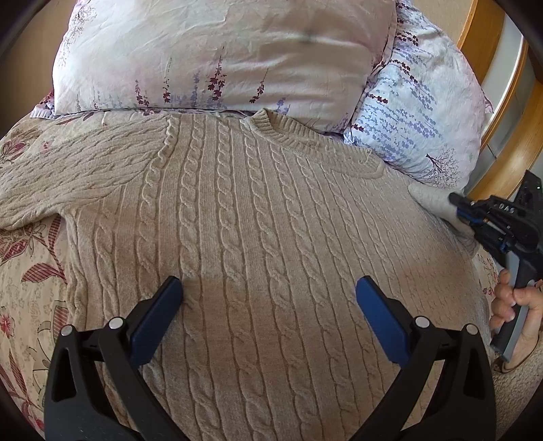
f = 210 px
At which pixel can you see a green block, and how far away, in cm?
Not in view.
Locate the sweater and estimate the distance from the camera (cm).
(238,238), 13.7 centimeters
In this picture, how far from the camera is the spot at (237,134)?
21.7 centimeters.
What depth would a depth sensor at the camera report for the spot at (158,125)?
18.4 centimeters.
